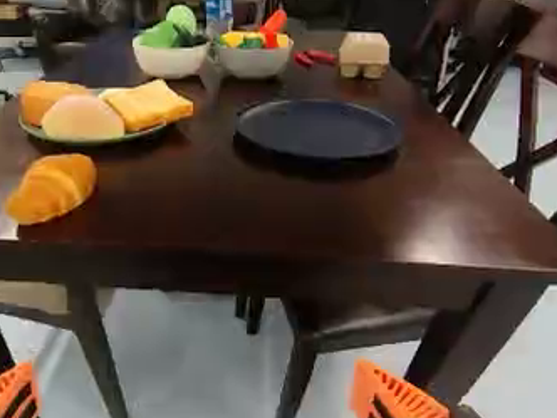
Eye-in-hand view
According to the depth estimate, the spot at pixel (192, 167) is 0.57 m from the camera.
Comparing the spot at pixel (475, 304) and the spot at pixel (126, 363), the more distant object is the spot at pixel (126, 363).
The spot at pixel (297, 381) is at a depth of 0.77 m.
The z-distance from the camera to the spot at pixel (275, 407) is 1.01 m.
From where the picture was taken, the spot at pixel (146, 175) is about 0.53 m away.
